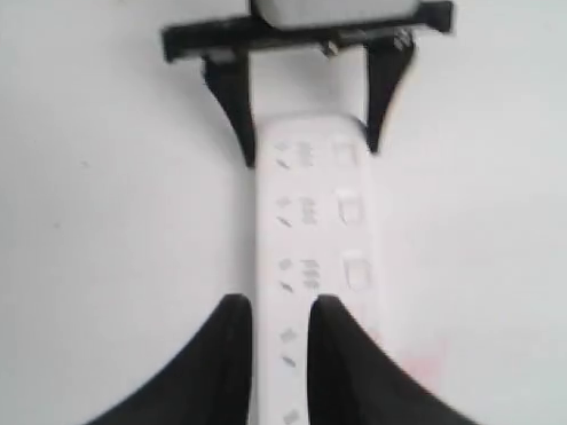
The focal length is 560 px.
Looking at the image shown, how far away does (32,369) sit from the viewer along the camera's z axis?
324mm

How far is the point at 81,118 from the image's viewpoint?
0.407 meters

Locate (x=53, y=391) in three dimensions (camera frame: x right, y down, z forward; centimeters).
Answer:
(-12.9, 10.0, 31.8)

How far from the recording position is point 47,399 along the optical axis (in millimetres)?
316

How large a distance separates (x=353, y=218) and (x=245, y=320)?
0.770 feet

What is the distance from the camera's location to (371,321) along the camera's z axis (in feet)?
0.989

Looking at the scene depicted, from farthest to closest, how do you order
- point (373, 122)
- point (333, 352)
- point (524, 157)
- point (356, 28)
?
point (524, 157)
point (373, 122)
point (356, 28)
point (333, 352)

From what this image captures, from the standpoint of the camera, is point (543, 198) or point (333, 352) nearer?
point (333, 352)

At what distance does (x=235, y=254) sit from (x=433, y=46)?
22.6 centimetres

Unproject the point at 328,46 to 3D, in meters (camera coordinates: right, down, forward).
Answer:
(0.023, -0.087, 0.295)

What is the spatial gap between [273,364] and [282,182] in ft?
0.366

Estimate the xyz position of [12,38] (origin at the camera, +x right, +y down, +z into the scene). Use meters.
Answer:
(-0.216, -0.139, 0.447)

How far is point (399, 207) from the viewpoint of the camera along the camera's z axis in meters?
0.368

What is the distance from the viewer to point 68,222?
367mm

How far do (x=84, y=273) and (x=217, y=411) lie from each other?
0.302 m

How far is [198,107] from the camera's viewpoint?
40.9 cm

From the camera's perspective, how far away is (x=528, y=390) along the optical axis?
1.027 feet

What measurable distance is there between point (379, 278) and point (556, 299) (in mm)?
109

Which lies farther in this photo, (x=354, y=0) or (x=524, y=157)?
(x=524, y=157)

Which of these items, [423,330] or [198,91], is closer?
[423,330]

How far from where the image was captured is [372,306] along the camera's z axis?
0.306 meters

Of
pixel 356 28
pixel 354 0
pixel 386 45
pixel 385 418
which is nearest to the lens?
pixel 385 418

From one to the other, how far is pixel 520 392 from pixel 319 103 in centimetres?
22.6
